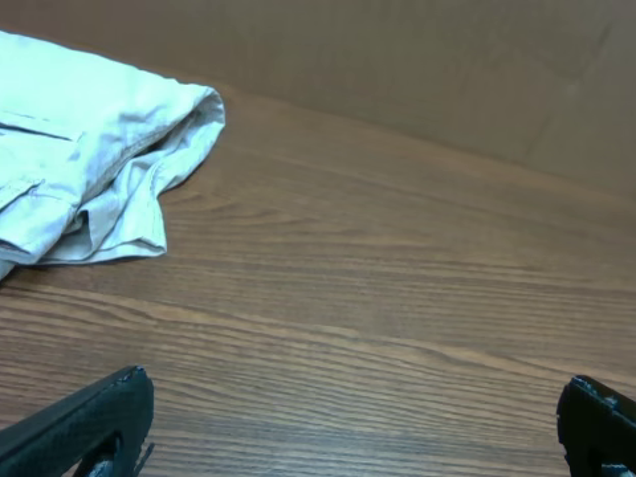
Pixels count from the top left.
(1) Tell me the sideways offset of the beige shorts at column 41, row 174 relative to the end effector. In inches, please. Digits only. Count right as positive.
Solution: -7.5
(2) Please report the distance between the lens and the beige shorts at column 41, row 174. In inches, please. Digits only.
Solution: 10.1
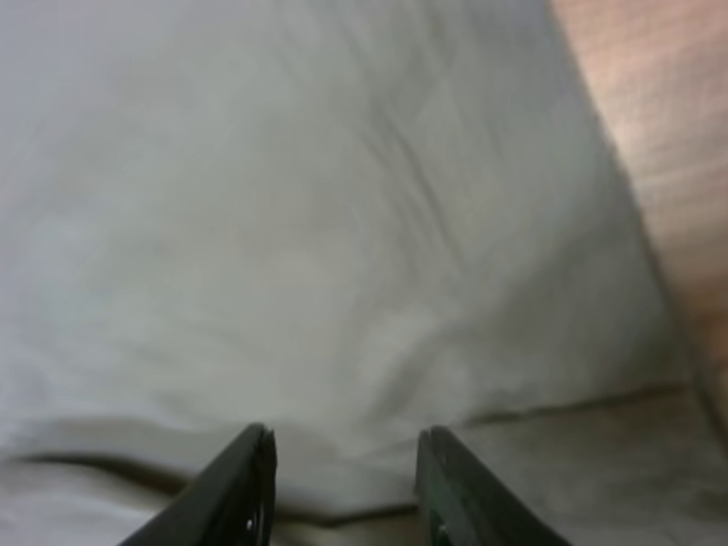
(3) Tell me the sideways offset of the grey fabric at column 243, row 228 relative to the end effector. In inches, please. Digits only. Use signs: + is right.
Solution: -1.5
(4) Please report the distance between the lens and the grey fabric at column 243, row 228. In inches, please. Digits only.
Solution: 7.2
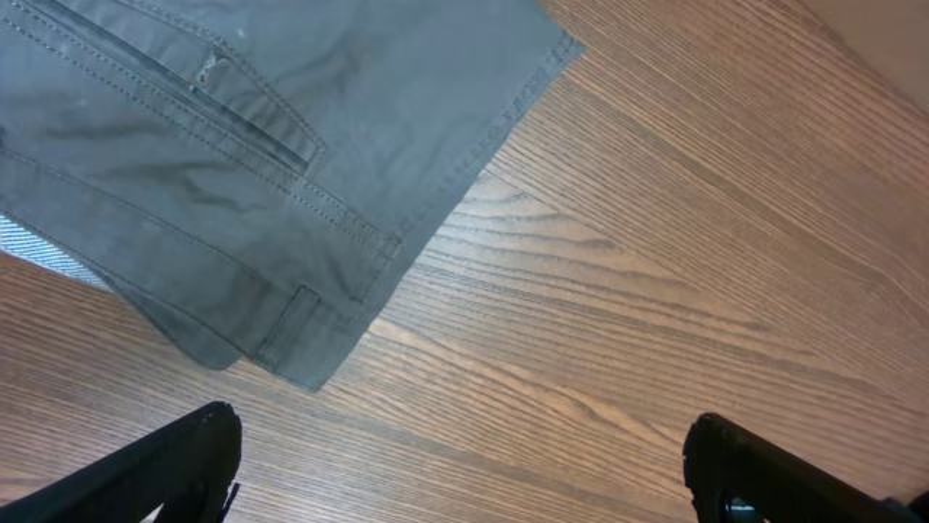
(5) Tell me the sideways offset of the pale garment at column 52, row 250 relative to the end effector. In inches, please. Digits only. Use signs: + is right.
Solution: -8.4
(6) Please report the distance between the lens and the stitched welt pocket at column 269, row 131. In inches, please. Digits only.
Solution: 9.0
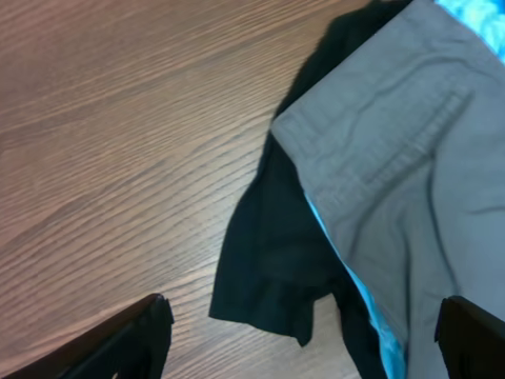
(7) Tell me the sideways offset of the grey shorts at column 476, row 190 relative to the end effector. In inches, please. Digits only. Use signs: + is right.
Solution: +6.4
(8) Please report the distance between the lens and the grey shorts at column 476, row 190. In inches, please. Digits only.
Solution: 12.7
